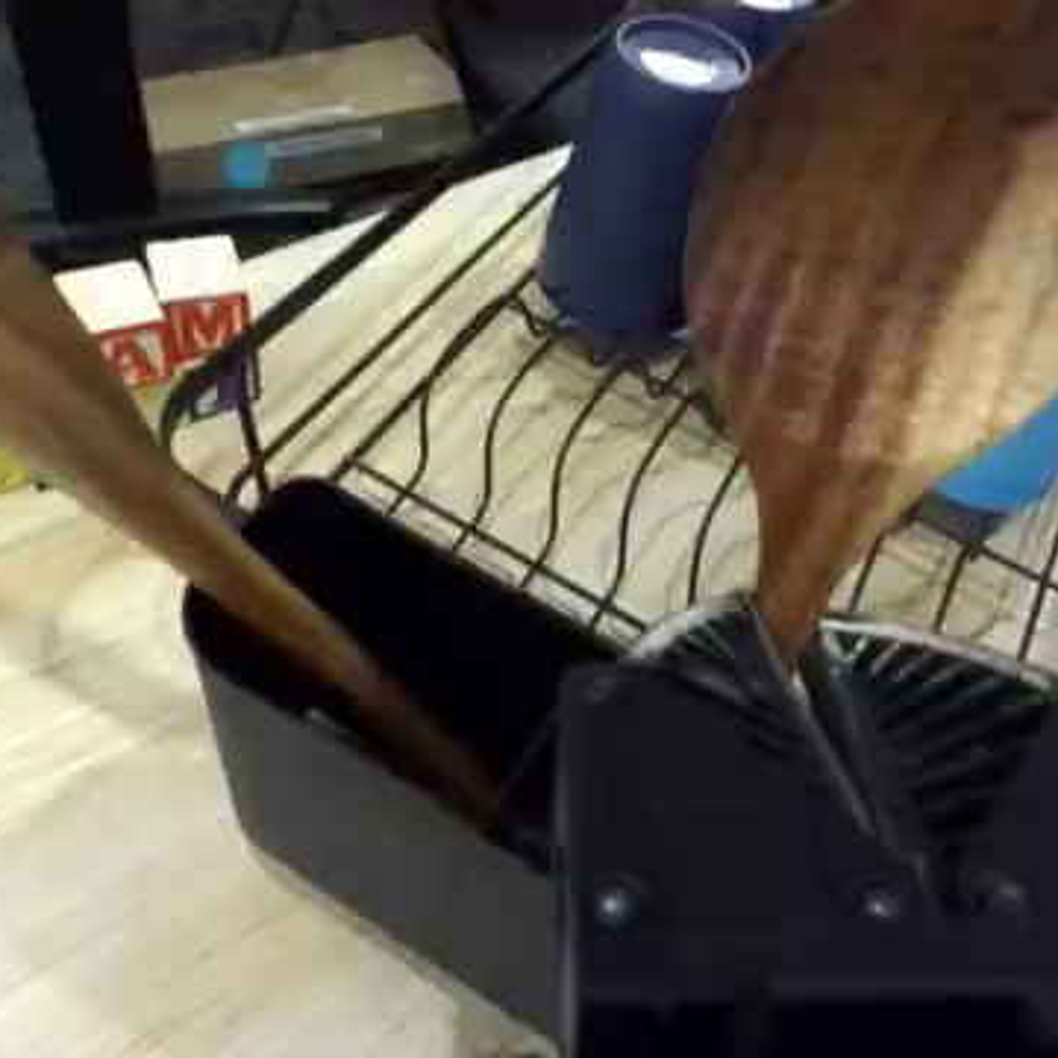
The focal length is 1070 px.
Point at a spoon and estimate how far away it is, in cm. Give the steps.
Position in the image: (933, 265)
Opposite edges: (727, 122), (1028, 416)
Size in pixels = √((1028 - 727)² + (416 - 122)²) = 421 px
Physical size ≈ 7.0 cm
Depth = focal length × physical size / size in pixels = 1070 × 7.0 / 421 = 17.8 cm
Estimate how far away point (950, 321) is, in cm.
17.6
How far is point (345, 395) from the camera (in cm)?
42.6
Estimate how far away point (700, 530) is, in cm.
41.1
